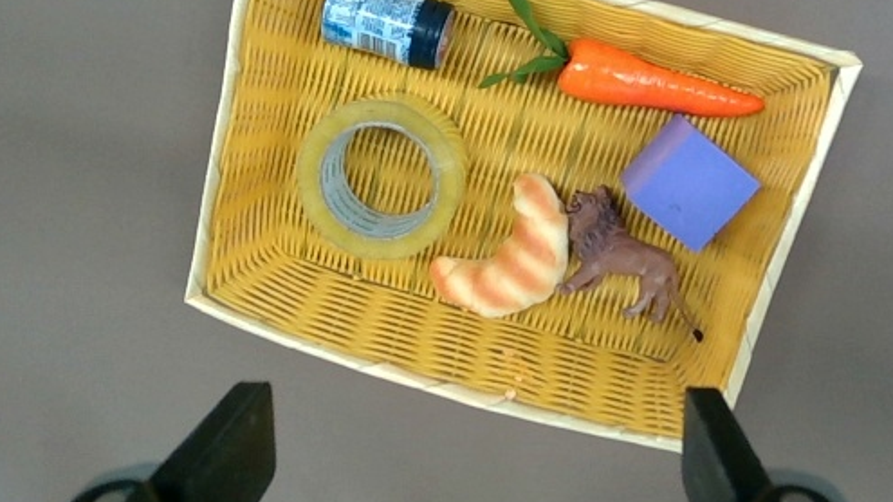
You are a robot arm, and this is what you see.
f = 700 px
Question: Toward which side of the frame must the tape be moved to get to the brown basket at (565, 363)? Say left or right.
Answer: right

Question: Which way, up or down in the image, would the tape have to slide to end up at the brown basket at (565, 363)?
Answer: down

